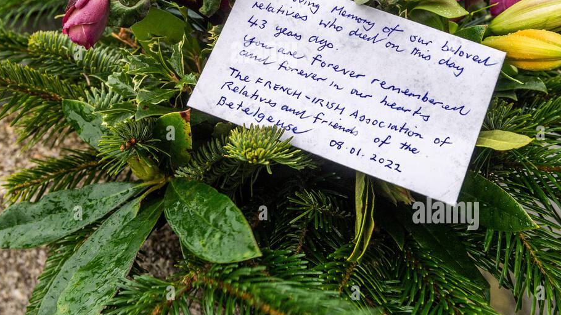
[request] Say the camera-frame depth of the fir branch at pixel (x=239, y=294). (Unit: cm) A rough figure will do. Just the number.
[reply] 50
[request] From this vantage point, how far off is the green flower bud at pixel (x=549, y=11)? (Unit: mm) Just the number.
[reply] 584
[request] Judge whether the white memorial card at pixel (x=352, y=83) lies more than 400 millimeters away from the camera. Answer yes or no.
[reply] Yes
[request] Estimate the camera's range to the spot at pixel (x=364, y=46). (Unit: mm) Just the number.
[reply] 574
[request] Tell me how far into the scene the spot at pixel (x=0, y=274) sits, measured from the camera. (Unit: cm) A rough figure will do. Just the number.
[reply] 77
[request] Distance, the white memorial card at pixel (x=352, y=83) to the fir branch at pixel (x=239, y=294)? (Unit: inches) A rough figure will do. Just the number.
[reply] 6
